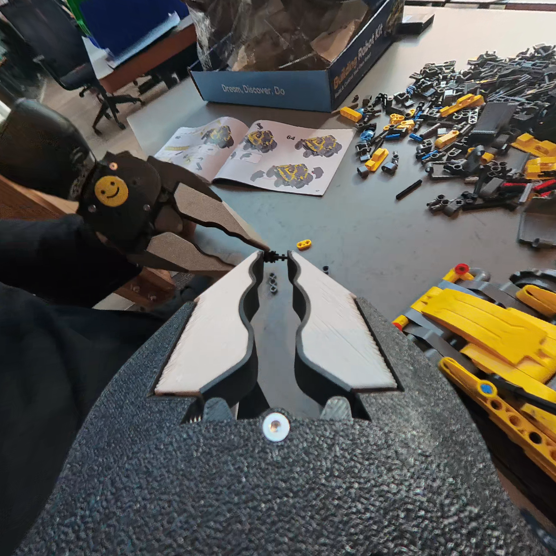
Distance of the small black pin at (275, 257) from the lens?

Roughly 152 mm from the viewpoint.

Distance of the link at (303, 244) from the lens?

Roughly 249 mm from the viewpoint.

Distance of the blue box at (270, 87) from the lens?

Roughly 377 mm from the viewpoint.

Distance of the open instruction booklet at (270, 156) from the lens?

Roughly 336 mm from the viewpoint.

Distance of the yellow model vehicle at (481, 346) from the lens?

Roughly 129 mm from the viewpoint.

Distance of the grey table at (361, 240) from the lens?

Roughly 235 mm from the viewpoint.

